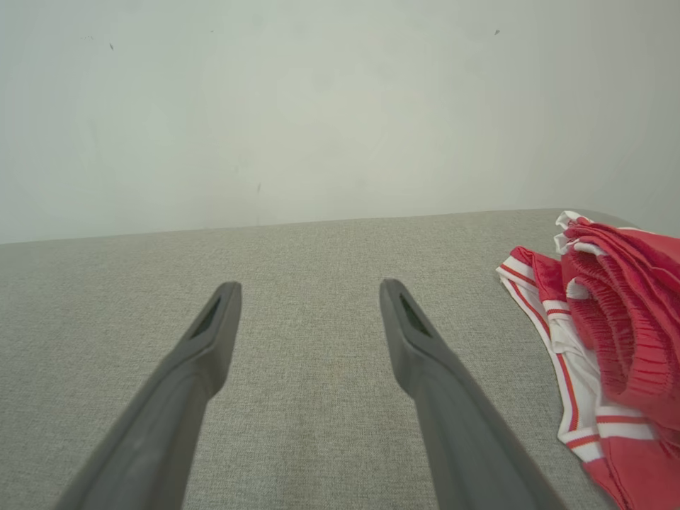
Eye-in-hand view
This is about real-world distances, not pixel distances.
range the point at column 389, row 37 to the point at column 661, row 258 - 47.2 centimeters
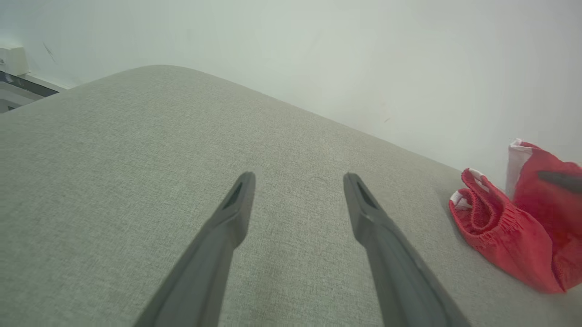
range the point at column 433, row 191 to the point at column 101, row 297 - 41.3 centimeters
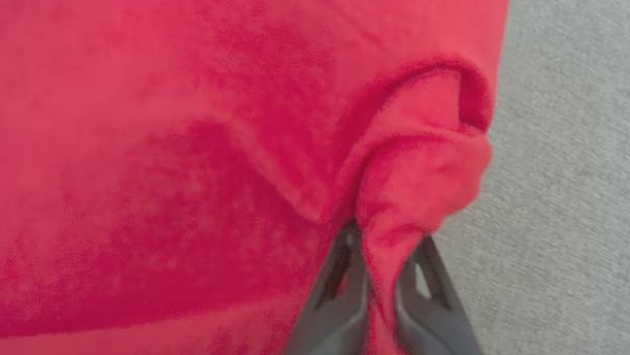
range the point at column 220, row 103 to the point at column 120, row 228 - 4.3 centimeters
